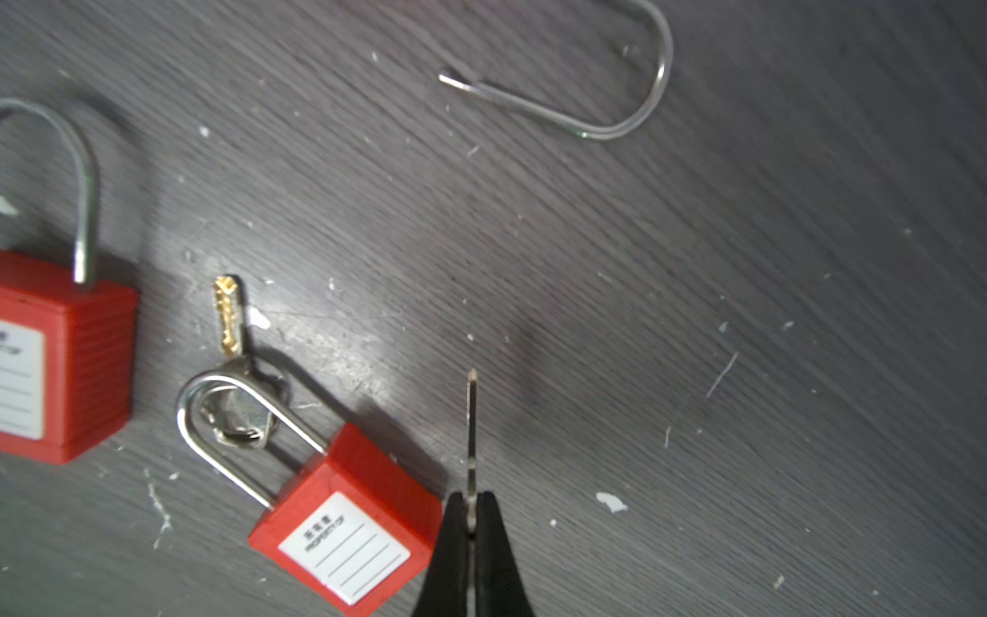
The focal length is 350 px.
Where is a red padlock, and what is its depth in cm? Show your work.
Pixel: (347, 528)
Endpoints: (188, 383), (409, 580)
Size in the image = sqrt((409 - 188)^2 + (580 - 383)^2) = 296 px
Physical size ≈ 8.9 cm
Depth = focal length * physical size / size in the image = 350 * 8.9 / 296 = 10.5 cm
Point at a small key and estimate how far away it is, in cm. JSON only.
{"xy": [241, 422], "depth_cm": 11.4}
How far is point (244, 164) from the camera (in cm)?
9.6
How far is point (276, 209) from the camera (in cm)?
9.9
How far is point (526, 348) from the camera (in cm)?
11.2
